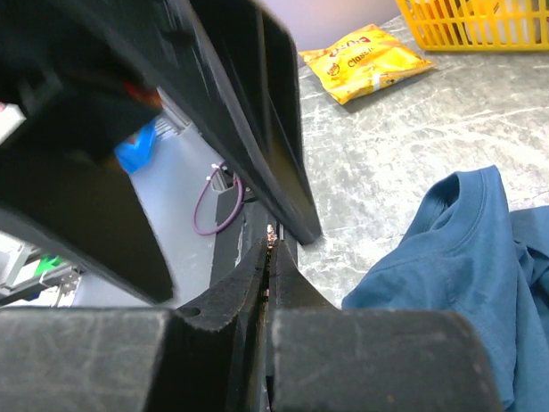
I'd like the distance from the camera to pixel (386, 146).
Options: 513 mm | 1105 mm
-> 513 mm
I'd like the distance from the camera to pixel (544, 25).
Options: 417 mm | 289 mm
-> 417 mm
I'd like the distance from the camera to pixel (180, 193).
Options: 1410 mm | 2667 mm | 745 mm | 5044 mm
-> 745 mm
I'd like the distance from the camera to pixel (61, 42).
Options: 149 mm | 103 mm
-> 103 mm
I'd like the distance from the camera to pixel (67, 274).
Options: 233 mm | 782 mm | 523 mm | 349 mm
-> 782 mm
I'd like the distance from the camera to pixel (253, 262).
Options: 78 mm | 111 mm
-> 111 mm
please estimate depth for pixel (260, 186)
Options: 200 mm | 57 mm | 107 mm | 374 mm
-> 107 mm
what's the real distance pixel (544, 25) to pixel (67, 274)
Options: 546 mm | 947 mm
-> 947 mm
